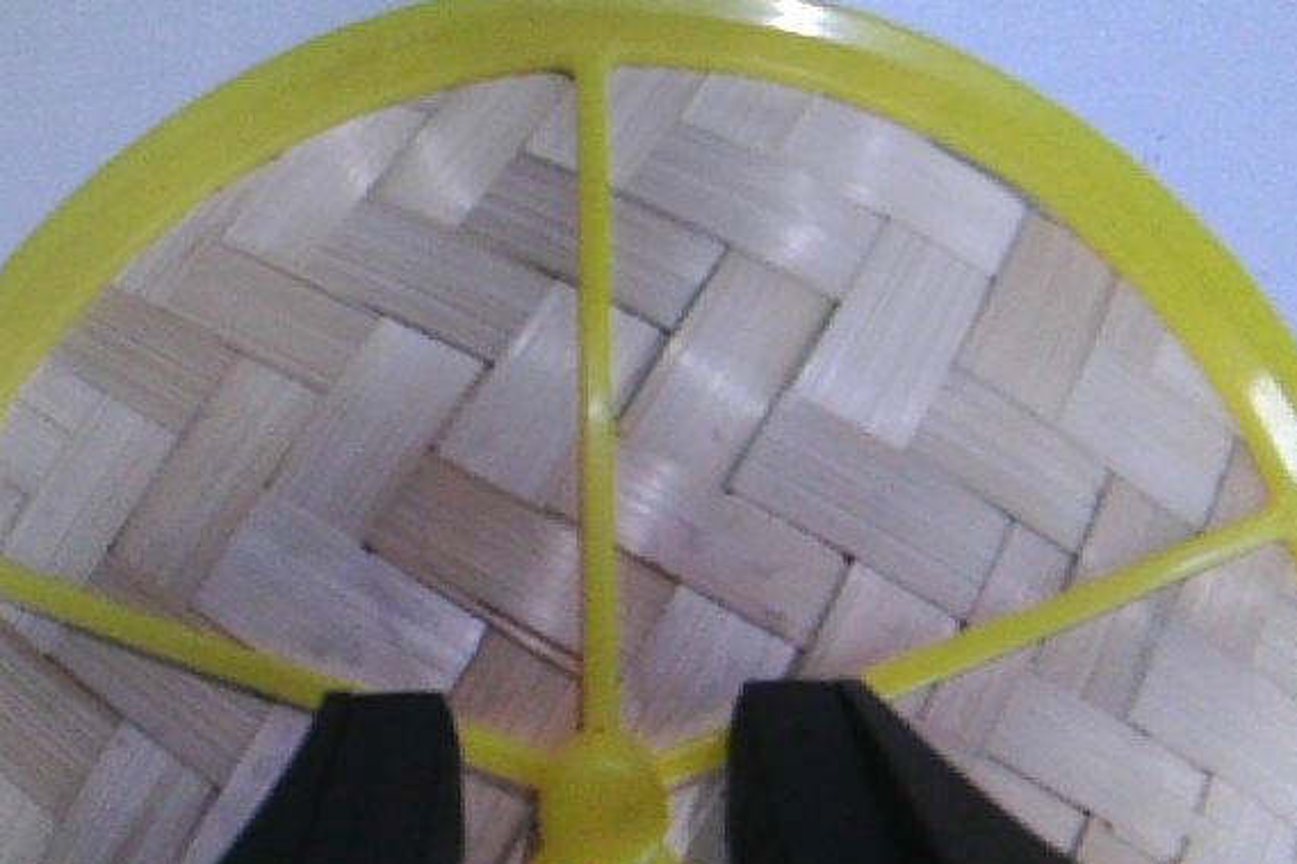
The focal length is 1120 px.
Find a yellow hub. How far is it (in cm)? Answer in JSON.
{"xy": [600, 801], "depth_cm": 12.1}
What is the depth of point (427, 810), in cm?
9.5
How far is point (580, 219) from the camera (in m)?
0.141
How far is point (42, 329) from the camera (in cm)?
14.2
